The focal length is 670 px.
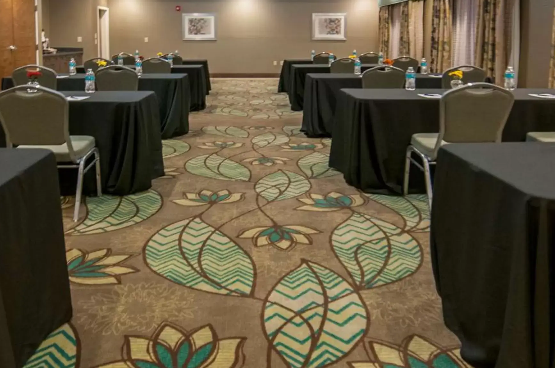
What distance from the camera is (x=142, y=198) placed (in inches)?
192

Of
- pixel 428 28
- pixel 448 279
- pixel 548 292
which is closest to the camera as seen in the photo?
pixel 548 292

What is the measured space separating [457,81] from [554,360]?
4.27m

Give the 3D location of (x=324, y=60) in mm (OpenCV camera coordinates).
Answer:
(867, -2311, 12619)

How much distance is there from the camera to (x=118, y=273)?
130 inches

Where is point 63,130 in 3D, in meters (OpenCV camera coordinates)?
(-1.32, -0.33, 4.09)

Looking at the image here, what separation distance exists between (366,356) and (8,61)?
9773mm

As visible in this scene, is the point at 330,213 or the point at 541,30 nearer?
the point at 330,213

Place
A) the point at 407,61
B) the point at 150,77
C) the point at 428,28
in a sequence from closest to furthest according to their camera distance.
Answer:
the point at 150,77
the point at 407,61
the point at 428,28

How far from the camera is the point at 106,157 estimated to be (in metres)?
4.94

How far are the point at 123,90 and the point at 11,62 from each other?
5210mm

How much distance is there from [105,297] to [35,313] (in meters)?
0.64

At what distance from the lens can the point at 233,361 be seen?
95.8 inches

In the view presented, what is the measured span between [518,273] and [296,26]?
18.3 meters

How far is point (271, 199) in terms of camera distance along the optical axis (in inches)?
191

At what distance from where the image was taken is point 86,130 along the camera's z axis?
4.88 meters

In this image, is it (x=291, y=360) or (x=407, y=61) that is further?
(x=407, y=61)

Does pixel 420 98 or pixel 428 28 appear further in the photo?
pixel 428 28

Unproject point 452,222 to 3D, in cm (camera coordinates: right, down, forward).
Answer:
(69, 15, 266)

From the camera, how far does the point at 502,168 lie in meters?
2.36

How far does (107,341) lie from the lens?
8.47 ft

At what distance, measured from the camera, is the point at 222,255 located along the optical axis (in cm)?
360

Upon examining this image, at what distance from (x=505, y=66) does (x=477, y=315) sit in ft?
26.7
